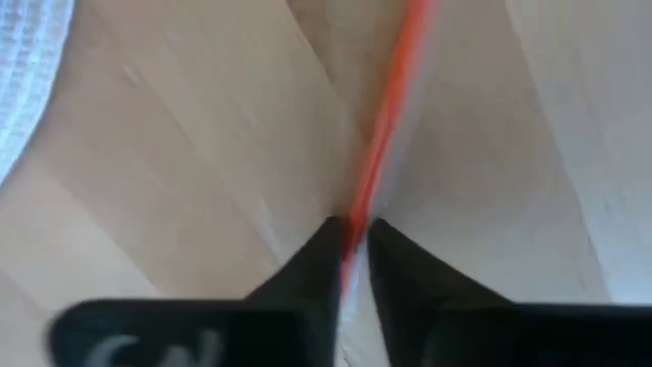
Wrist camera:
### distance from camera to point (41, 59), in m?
Looking through the camera, point (41, 59) is about 0.08 m away.

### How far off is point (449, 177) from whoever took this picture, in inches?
Point (449, 177) appears at a camera distance of 3 in.

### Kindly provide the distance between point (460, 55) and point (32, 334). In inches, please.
The direct distance between point (460, 55) and point (32, 334) works out to 6 in.

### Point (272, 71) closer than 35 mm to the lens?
No.

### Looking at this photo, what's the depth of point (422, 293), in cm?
The camera sees point (422, 293) at a depth of 6 cm.

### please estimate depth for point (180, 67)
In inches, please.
Looking through the camera, point (180, 67) is about 3 in away.

